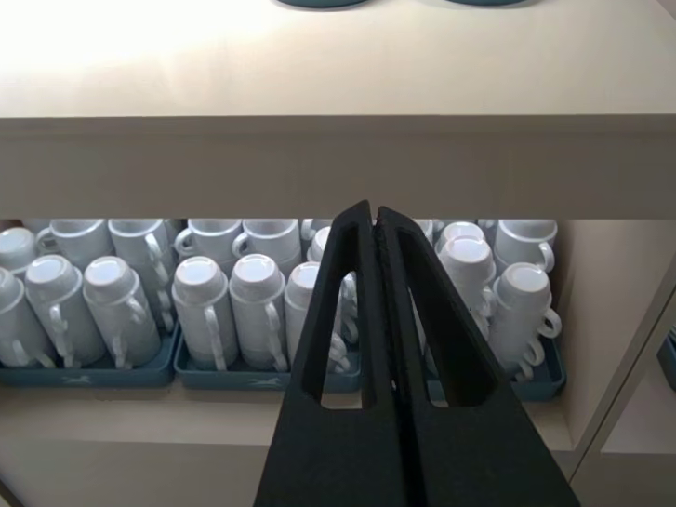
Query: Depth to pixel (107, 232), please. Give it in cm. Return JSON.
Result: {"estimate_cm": 82.9}
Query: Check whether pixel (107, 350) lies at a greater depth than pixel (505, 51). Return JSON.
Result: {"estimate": true}
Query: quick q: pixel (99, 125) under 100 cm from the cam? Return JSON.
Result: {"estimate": true}
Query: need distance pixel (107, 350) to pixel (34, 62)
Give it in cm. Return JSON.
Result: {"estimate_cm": 47.9}
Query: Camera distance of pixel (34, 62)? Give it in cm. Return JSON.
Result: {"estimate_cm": 50.6}
